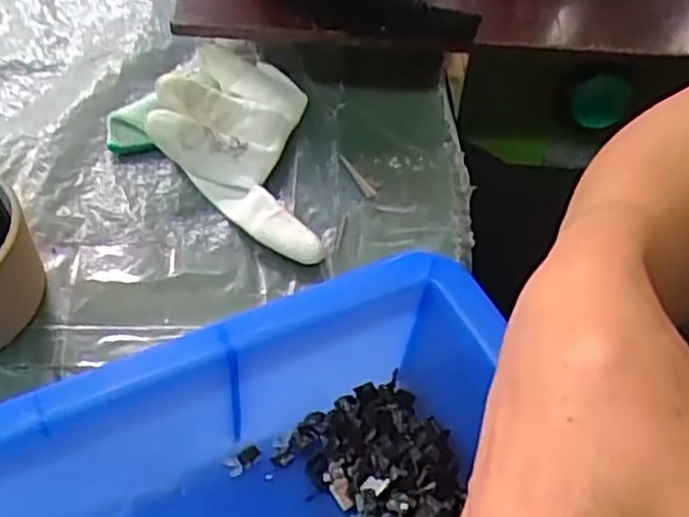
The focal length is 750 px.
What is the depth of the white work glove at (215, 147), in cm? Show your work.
Edge pixels: (106, 118), (325, 253)
Actual size ≈ 13.5 cm
Size in the image = √((325 − 106)² + (253 − 118)²) = 257 px
Distance from the camera = focal length × actual size ÷ size in the image = 750 × 13.5 ÷ 257 = 39.4 cm
